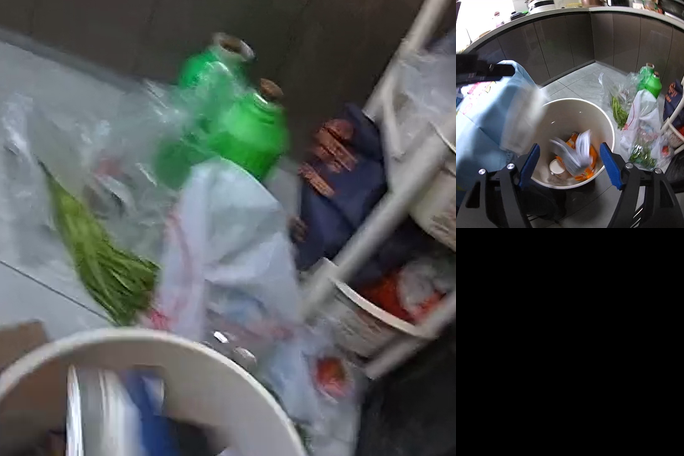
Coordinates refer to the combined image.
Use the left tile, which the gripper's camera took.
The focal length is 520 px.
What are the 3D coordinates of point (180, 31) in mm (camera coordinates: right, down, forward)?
(-86, -447, 1122)

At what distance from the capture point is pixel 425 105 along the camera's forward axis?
70.6 centimetres

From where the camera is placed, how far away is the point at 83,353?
27.0 centimetres

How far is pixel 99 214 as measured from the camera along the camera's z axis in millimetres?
886

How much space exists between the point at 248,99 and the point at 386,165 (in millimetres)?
237

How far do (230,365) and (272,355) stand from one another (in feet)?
1.94

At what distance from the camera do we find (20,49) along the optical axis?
1.23 m

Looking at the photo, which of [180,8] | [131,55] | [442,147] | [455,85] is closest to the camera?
[442,147]

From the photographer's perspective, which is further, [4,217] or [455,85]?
[4,217]

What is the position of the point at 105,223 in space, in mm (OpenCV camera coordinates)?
(-213, -8, 882)

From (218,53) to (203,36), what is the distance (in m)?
0.30

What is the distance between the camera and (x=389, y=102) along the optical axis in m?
0.82

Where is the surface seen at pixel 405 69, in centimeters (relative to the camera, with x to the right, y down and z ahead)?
(30.8, -25.6, 79.6)

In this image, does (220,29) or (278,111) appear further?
(220,29)

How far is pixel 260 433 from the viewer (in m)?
0.30

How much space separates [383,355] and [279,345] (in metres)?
0.20

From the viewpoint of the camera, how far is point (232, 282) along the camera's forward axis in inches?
31.70

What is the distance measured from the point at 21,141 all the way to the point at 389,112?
1.910ft

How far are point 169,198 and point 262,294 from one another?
20.9 centimetres

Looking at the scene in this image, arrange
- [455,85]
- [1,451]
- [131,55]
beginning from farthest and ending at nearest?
1. [131,55]
2. [455,85]
3. [1,451]

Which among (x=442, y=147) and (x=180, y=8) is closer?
(x=442, y=147)

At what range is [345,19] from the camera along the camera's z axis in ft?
3.34

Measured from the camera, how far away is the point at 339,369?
89.3 cm
